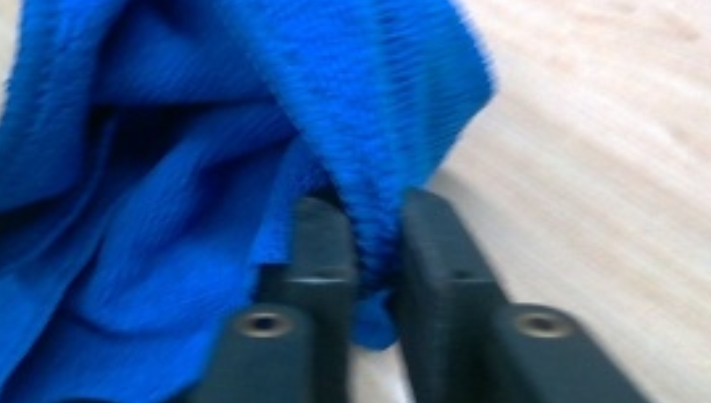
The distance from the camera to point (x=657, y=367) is 149 millimetres.
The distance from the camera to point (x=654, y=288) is 162 millimetres.
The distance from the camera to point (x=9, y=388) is 136 millimetres.
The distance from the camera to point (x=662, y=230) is 173 millimetres.
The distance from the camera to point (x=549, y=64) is 217 millimetres.
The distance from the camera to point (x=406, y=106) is 116 millimetres.
